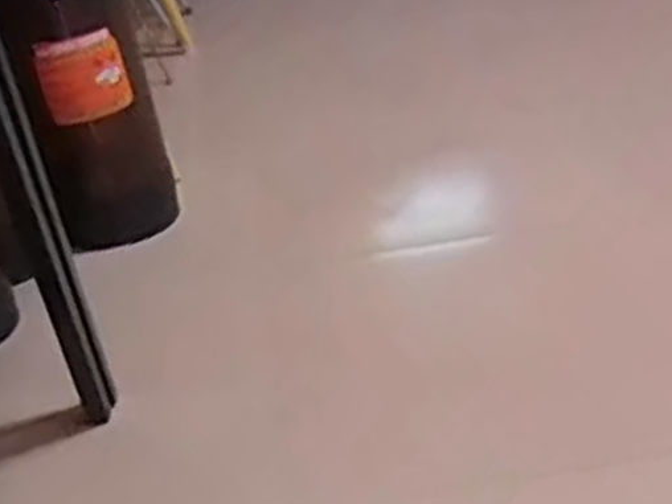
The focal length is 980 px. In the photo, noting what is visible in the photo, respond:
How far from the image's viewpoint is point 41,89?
5.357 ft

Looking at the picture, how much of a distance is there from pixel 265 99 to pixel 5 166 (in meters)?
1.735

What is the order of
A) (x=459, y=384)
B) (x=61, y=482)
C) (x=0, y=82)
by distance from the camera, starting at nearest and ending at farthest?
(x=0, y=82) < (x=61, y=482) < (x=459, y=384)

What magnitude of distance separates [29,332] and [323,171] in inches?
66.37

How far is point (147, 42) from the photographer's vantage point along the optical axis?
264.7cm

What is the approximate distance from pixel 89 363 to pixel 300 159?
5.268 feet

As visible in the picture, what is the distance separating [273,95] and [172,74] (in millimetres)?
299

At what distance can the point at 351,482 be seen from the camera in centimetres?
118.6

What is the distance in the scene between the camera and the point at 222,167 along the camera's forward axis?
2740 mm

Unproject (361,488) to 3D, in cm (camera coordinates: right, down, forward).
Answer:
(3.2, 29.4, 119.3)

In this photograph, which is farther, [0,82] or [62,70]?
[62,70]

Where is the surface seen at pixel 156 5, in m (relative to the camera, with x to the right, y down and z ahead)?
(-0.462, -0.631, 2.602)

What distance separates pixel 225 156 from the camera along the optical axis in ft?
9.092

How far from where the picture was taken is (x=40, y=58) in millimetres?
1606

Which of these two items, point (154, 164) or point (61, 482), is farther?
point (154, 164)

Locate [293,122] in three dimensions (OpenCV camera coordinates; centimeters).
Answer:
(-12.3, -36.9, 285.2)

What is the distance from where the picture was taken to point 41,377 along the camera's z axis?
130.6 centimetres

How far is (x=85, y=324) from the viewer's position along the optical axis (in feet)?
4.245

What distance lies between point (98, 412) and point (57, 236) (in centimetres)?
26.1

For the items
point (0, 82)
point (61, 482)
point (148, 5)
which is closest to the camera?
point (0, 82)

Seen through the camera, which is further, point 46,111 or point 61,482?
point 46,111

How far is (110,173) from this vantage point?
1717 mm
